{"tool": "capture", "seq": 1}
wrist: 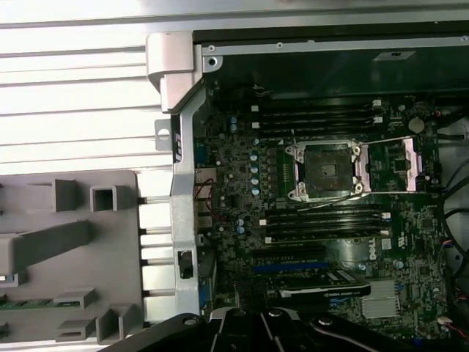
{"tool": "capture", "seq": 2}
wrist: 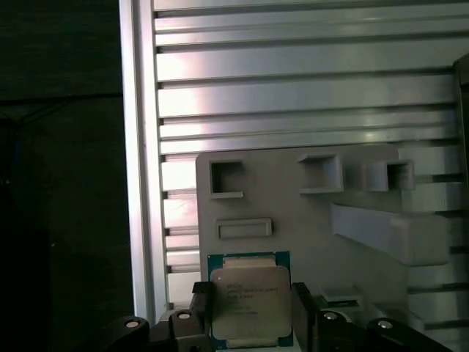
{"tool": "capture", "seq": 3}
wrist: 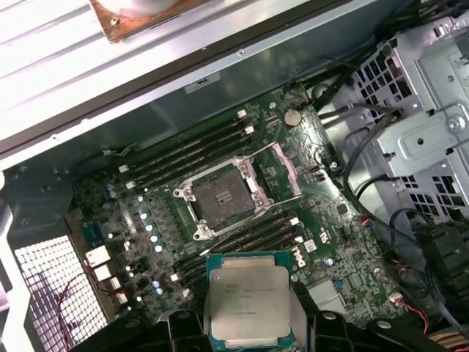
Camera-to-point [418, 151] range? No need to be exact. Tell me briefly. Depth: 26 cm.
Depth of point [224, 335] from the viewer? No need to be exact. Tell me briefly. Depth: 15 cm.
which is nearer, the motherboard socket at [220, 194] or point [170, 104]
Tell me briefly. Going with point [170, 104].
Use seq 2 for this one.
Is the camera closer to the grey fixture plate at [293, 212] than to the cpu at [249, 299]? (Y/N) N
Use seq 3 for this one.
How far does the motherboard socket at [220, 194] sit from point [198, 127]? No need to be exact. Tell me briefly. roughly 8 cm
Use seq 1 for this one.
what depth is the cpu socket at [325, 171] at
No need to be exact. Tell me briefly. 36 cm.
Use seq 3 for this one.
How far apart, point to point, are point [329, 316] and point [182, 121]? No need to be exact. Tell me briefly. ~25 cm
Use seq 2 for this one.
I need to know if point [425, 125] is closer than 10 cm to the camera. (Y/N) N
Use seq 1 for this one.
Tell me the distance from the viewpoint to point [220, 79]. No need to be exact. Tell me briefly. About 28 cm from the camera.
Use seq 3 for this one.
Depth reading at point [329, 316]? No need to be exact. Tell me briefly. Looks like 11 cm.
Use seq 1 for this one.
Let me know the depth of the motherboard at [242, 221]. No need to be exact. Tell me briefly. 35 cm from the camera.
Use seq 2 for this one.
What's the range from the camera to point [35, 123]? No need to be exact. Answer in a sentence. I'd estimate 116 cm.
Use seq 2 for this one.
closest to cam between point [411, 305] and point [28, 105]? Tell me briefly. Point [411, 305], I think.
